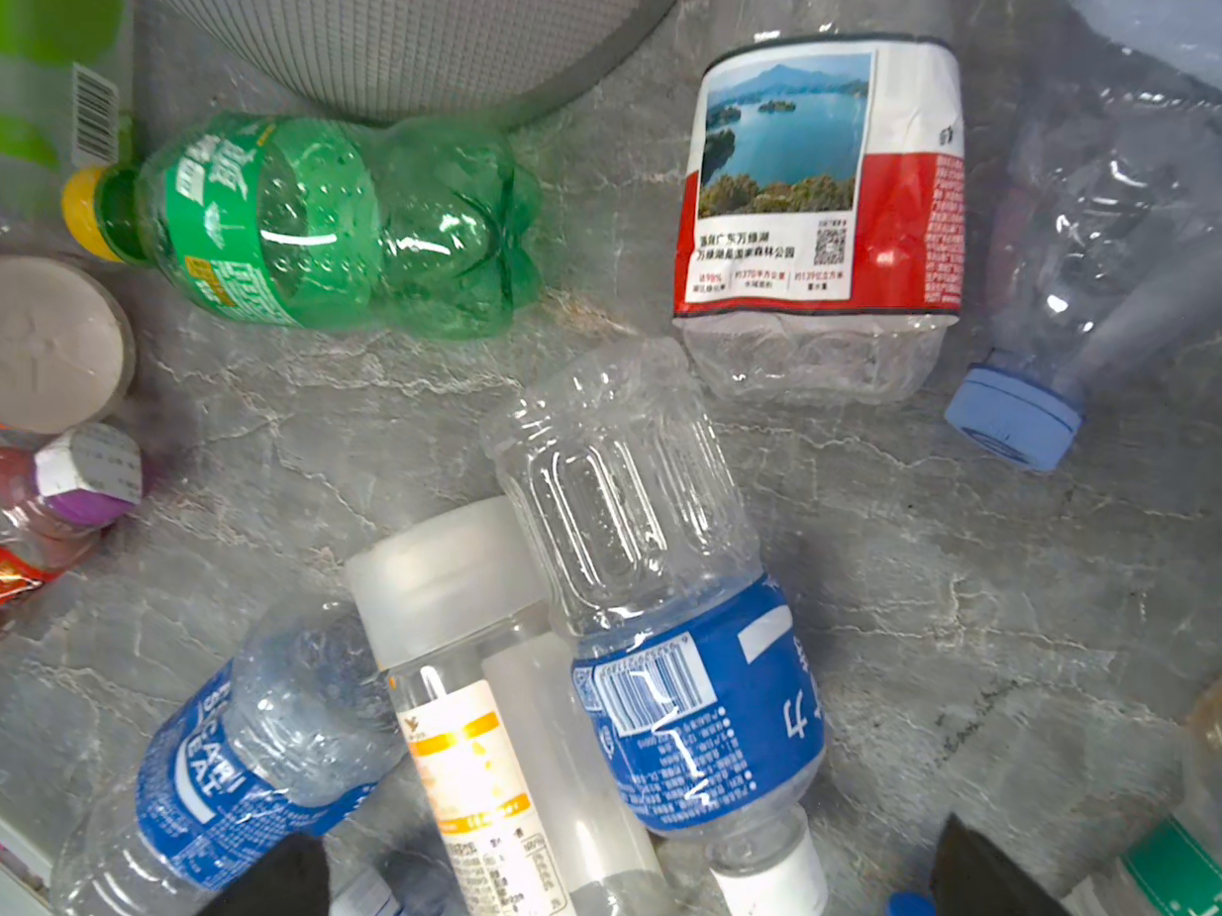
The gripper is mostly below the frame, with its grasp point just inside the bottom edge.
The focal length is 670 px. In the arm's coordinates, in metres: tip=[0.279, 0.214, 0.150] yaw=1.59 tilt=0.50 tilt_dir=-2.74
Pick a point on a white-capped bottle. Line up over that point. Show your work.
White-capped bottle: at (492, 740)
Spot straight below the gripper: (688, 706)
Gap right in the image ≈ -0.056 m
Gap up in the image ≈ -0.014 m
Image right, in the arm's axes = (cos(yaw), sin(yaw)) = (cos(1.59), sin(1.59)) = (-0.019, 1.000)
Image up, in the arm's axes = (-sin(yaw), cos(yaw)) = (-1.000, -0.019)
Move = gap right × image right + gap up × image up = -0.056 × (-0.019, 1.000) + (-0.014) × (-1.000, -0.019) = (0.015, -0.056) m
New position = tip + move = (0.279, 0.214) + (0.015, -0.056) = (0.294, 0.158) m
Distance to move = √(0.015² + (-0.056)²) = 0.058 m
Lined up before the move (within 0.02 m)? 0.058 ≥ 0.02, so no
